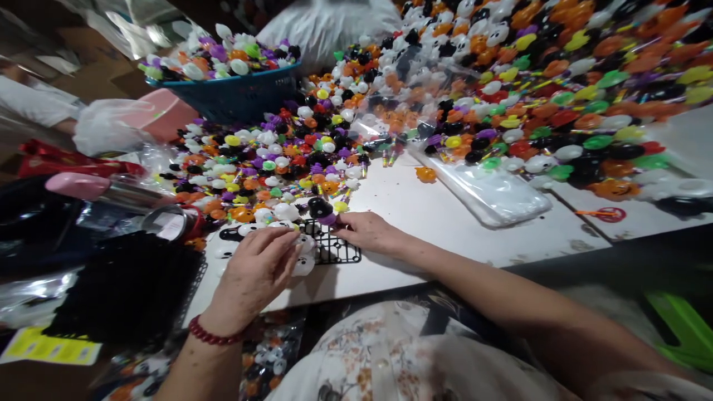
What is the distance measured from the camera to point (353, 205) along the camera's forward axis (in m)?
0.406

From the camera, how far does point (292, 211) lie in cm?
31.9

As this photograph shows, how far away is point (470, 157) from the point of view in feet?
1.188

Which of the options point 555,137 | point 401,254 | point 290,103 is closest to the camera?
point 401,254

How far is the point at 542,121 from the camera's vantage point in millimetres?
357

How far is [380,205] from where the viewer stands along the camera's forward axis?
392 mm

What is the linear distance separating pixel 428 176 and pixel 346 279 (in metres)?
0.322

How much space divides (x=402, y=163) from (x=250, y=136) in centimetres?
39.0

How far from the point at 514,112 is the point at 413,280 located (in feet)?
1.575

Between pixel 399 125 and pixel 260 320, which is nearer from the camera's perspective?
pixel 399 125

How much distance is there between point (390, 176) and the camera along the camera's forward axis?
1.403 ft

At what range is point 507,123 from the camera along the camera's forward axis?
36.0 centimetres

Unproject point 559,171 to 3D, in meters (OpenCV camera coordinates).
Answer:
(0.385, -0.074, 0.327)

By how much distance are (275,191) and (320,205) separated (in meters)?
0.226

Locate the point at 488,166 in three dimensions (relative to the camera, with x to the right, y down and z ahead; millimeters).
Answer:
(276, -94, 357)

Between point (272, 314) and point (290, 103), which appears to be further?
point (272, 314)

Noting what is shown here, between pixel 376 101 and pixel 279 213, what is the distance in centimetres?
50.9

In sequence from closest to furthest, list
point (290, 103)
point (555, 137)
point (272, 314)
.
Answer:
point (555, 137)
point (290, 103)
point (272, 314)

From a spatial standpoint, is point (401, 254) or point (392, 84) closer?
point (401, 254)

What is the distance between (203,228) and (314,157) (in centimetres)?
37.8

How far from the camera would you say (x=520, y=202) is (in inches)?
12.56

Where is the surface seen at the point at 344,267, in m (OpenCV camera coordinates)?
(-0.012, 0.170, 0.342)

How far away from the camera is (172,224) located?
0.465 m
